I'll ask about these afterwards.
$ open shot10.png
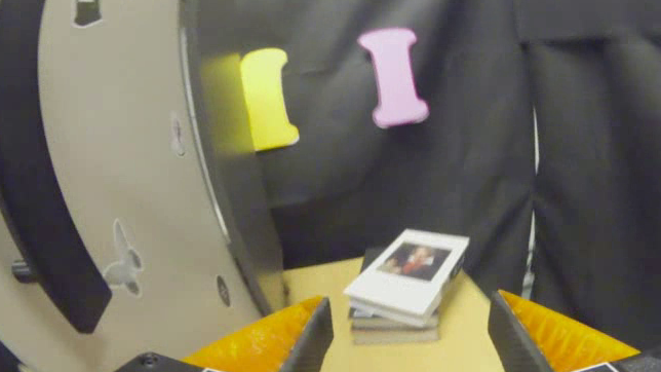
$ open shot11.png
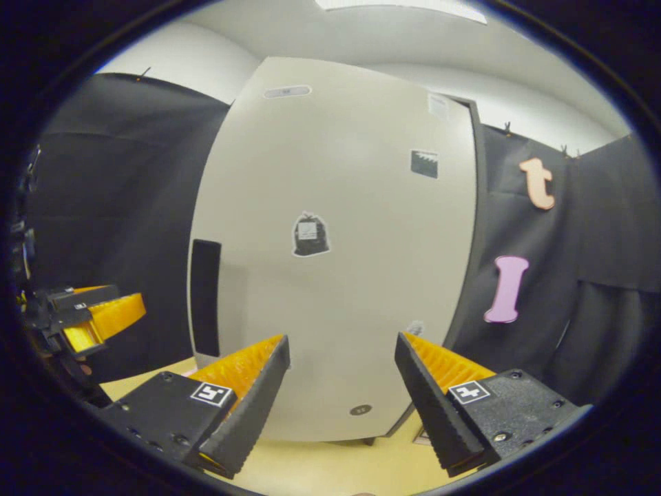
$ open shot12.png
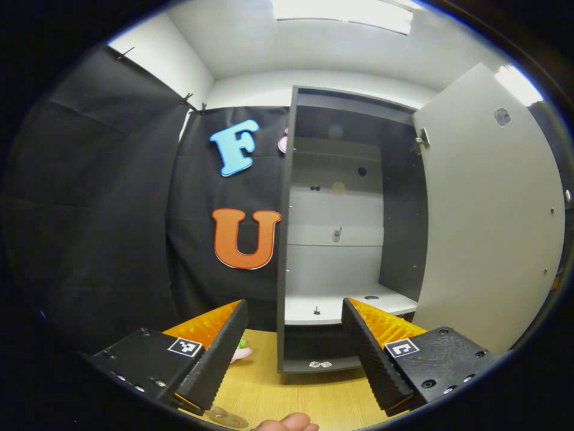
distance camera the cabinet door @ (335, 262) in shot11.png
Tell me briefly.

It's about 22.7 centimetres away.

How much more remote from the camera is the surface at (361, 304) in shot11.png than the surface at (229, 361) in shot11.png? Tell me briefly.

Estimated 13.3 centimetres.

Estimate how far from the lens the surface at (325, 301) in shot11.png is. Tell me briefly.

Roughly 22.9 centimetres from the viewpoint.

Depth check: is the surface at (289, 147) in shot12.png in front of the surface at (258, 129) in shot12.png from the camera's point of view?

Yes.

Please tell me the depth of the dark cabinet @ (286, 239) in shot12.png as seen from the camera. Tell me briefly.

31.9 centimetres or so.

